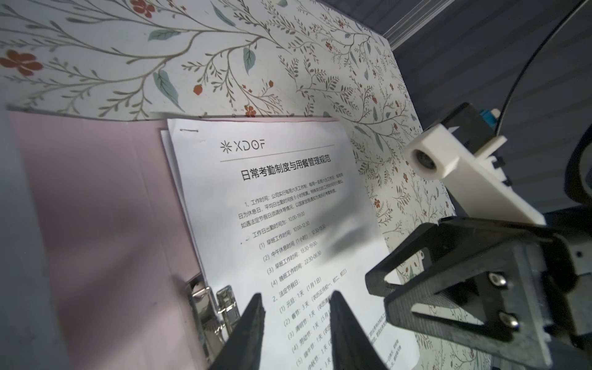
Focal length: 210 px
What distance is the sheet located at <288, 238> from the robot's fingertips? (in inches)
Roughly 3.6 inches
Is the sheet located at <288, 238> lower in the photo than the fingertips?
No
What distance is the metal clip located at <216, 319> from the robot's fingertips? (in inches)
Roughly 2.7 inches
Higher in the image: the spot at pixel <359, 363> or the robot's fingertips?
The robot's fingertips
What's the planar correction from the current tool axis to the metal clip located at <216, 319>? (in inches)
1.9 inches left and 1.6 inches down
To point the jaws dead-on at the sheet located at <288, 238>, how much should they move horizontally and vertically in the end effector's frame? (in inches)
0.2 inches left and 1.4 inches down
